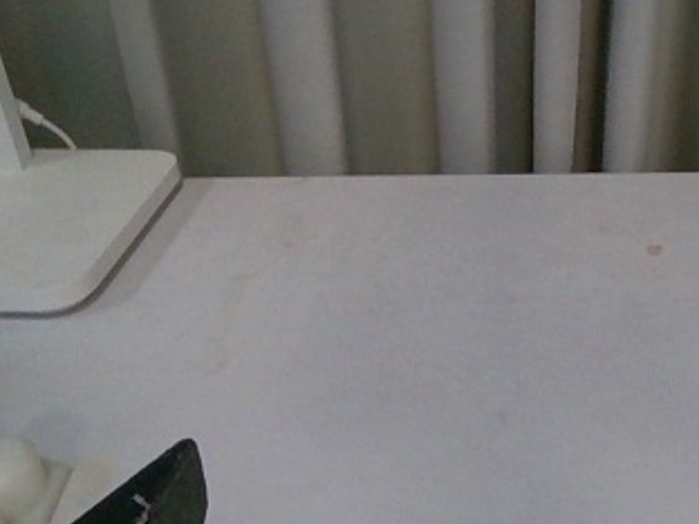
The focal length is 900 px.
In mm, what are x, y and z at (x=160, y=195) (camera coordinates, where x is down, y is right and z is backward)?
(-39, -110, -550)

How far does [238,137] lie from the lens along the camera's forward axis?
65.1 centimetres

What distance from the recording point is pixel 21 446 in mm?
348

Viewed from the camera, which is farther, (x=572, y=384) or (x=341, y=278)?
(x=341, y=278)

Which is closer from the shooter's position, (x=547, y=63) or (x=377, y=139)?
(x=547, y=63)

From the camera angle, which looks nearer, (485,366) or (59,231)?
(485,366)

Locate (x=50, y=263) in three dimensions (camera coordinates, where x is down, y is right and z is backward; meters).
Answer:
(0.001, -0.151, -0.483)

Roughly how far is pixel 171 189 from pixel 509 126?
22.6 centimetres

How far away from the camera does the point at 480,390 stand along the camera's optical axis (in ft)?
1.26

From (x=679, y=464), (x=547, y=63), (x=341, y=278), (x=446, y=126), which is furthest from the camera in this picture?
(x=446, y=126)

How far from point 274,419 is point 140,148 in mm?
333

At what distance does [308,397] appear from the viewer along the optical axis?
0.39 m

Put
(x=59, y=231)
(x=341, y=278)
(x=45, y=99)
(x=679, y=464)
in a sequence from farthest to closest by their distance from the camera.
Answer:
1. (x=45, y=99)
2. (x=59, y=231)
3. (x=341, y=278)
4. (x=679, y=464)

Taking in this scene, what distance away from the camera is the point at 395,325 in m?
0.43

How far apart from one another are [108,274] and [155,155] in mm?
125

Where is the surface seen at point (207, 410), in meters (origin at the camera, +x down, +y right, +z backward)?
(0.064, -0.059, -0.393)

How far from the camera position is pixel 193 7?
1.993 feet

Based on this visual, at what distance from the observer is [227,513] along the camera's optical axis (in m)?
0.34

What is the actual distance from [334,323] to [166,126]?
253 millimetres

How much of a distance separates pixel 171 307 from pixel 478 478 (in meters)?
0.20

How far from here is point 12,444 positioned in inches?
13.71

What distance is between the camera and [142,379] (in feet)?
1.37

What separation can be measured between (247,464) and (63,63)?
1.292ft
